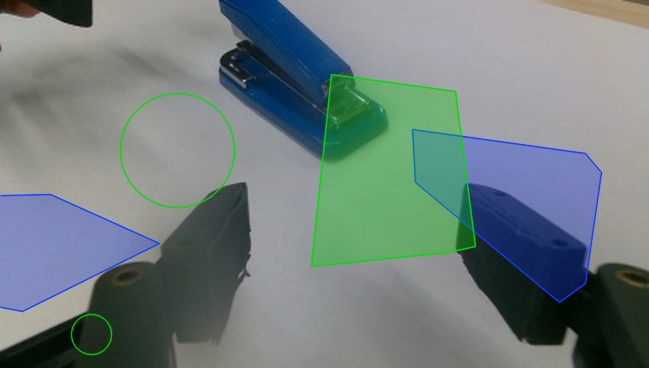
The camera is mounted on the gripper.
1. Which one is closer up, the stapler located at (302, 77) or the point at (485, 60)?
stapler located at (302, 77)
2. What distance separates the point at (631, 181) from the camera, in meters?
0.158
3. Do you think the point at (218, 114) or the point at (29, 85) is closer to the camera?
point at (218, 114)
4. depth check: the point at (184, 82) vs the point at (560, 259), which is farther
point at (184, 82)
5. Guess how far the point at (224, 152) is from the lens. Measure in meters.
0.196
